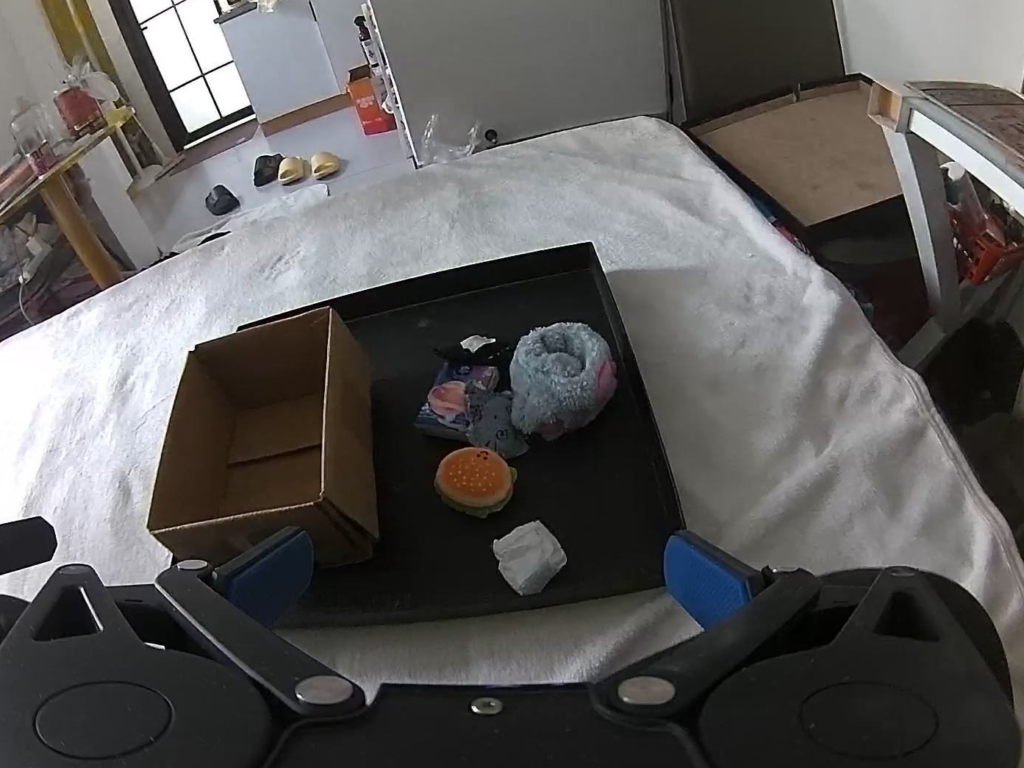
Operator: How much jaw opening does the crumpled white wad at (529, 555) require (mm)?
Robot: About 42 mm.
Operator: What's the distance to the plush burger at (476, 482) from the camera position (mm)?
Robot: 377 mm or so.
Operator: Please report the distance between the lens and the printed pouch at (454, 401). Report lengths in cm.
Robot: 43.4 cm from the camera.
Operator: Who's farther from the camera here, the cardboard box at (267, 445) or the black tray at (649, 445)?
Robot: Probably the cardboard box.
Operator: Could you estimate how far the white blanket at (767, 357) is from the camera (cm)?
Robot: Around 41.2 cm.
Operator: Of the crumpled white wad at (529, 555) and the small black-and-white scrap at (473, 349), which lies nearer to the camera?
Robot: The crumpled white wad is closer to the camera.
